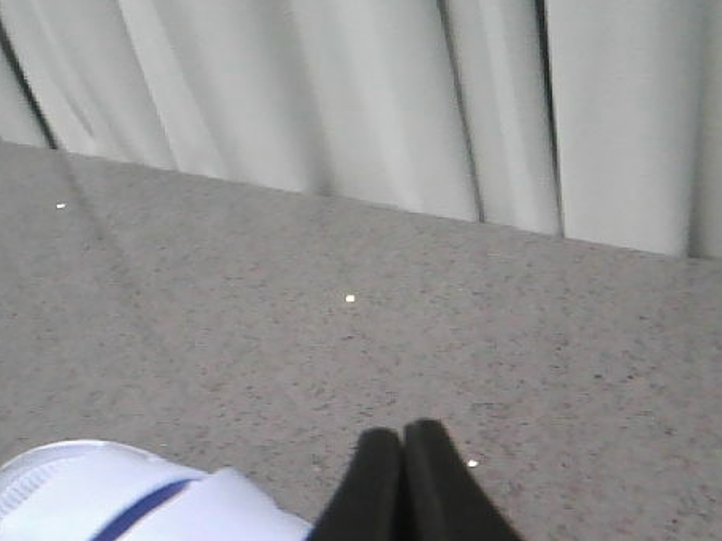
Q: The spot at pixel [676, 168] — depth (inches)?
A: 20.6 in
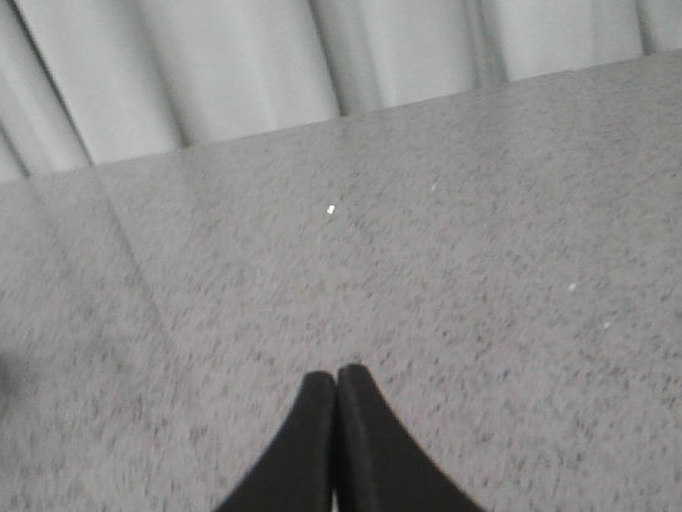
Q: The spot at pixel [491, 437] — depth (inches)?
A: 8.8 in
